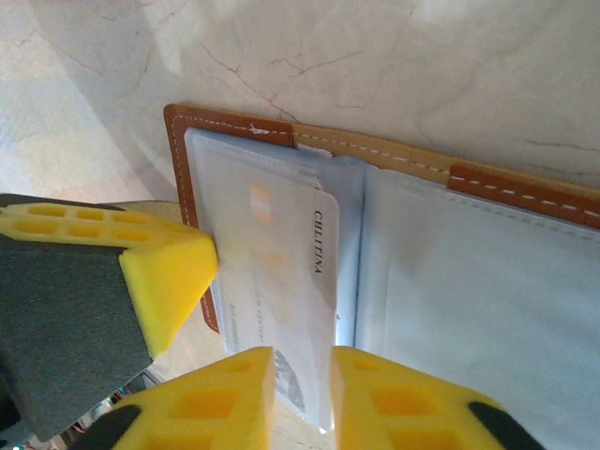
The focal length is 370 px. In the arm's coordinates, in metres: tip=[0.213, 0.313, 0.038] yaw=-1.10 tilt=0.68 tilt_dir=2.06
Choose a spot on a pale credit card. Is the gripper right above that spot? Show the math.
Pale credit card: at (280, 254)
Going straight down, the gripper lands at: (335, 331)
Error right in the image ≈ -0.020 m
Error up in the image ≈ 0.017 m
Image right, in the arm's axes = (cos(yaw), sin(yaw)) = (cos(-1.10), sin(-1.10)) = (0.454, -0.891)
Image up, in the arm's axes = (-sin(yaw), cos(yaw)) = (0.891, 0.454)
Move = error right · image right + error up · image up = -0.020 · (0.454, -0.891) + 0.017 · (0.891, 0.454) = (0.006, 0.026) m
Target = tip + move = (0.213, 0.313) + (0.006, 0.026) = (0.219, 0.339) m
Length of the move = √(0.006² + 0.026²) = 0.027 m
Lined up (within 0.02 m)? 0.027 ≥ 0.02, so no
